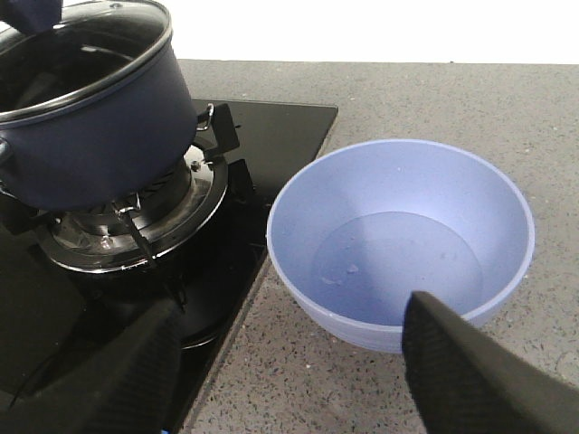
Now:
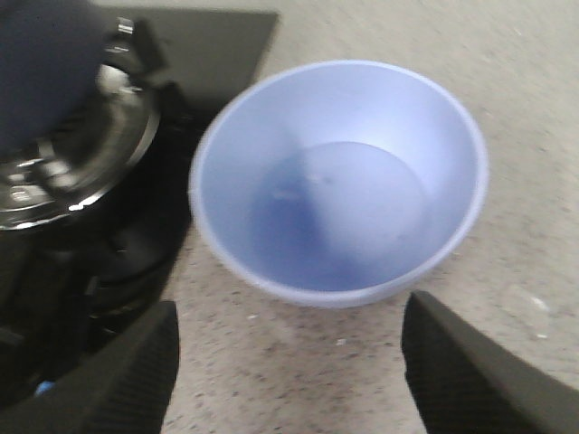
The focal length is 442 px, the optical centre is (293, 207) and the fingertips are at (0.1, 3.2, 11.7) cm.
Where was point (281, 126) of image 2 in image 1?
[341, 193]
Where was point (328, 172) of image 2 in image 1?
[383, 237]
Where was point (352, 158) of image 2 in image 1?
[405, 226]
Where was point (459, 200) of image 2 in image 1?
[510, 263]
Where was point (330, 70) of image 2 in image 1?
[386, 146]
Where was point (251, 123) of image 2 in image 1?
[315, 188]
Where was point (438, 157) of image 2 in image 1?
[488, 225]
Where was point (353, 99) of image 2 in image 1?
[406, 172]
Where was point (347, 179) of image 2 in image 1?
[401, 245]
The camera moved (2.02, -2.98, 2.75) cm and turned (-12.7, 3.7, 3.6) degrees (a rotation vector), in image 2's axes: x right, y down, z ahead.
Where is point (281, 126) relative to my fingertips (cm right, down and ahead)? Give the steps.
Match in image 1: (341, 193)
Lens distortion: small
Without the rotation = (341, 193) rotated by (12.7, -3.7, -3.6) degrees = (309, 91)
Parallax in y = 91 - 126 = -35 px
Pixels from centre = 91 - 207 = -116 px
Depth = (focal length · move down - pixels from centre · move ahead) / parallax = (442 · (-2.98) - (-116) · 2.75) / (-35) = (-1317.16 - (-319)) / (-35) = -998.16 / (-35) = 28.5 cm
Right of the camera = (x - centre x) · depth / focal length = (281 - 293) · 28.5 / 442 = -0.8 cm
Down from the camera = (y - centre y) · depth / focal length = (126 - 207) · 28.5 / 442 = -5.2 cm
From the fingertips = (right, down, depth) - fingertips = (-0.8, -5.2, 28.5) - (0.1, 3.2, 11.7) = (-0.9, -8.4, 16.8) cm
Would the fingertips close on that exact spot? no
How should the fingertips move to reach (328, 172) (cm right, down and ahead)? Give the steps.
Match in image 1: (383, 237)
Lens distortion: small
Without the rotation = (383, 237) rotated by (12.7, -3.7, -3.6) degrees = (353, 134)
Parallax in y = 134 - 172 = -38 px
Pixels from centre = 134 - 207 = -73 px
Depth = (focal length · move down - pixels from centre · move ahead) / parallax = (442 · (-2.98) - (-73) · 2.75) / (-38) = (-1317.16 - (-200.75)) / (-38) = -1116.41 / (-38) = 29.4 cm
Right of the camera = (x - centre x) · depth / focal length = (328 - 293) · 29.4 / 442 = 2.3 cm
Down from the camera = (y - centre y) · depth / focal length = (172 - 207) · 29.4 / 442 = -2.3 cm
From the fingertips = (right, down, depth) - fingertips = (2.3, -2.3, 29.4) - (0.1, 3.2, 11.7) = (2.2, -5.5, 17.7) cm
Would the fingertips close on that exact spot? no
